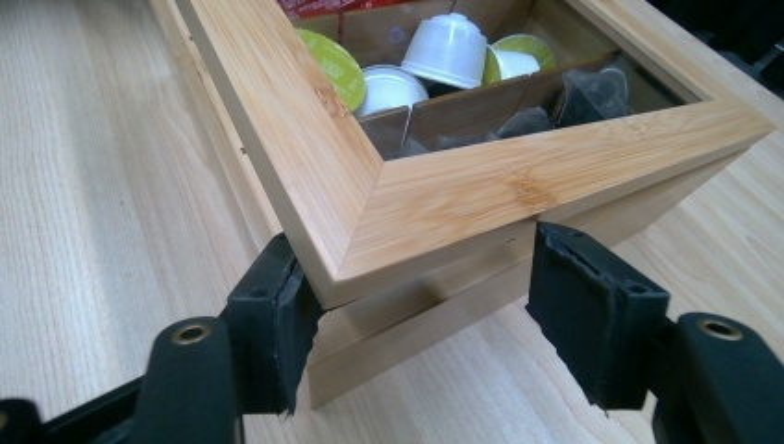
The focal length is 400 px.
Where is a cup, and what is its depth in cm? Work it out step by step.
Position in the image: (444, 54)
Endpoints: (413, 38), (482, 57)
Size in pixels = sqrt((482 - 413)^2 + (57 - 38)^2) = 72 px
Physical size ≈ 3.8 cm
Depth = focal length * physical size / size in pixels = 400 * 3.8 / 72 = 21.1 cm
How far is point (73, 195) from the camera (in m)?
0.204
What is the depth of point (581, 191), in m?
0.102
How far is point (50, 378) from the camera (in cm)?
16.0
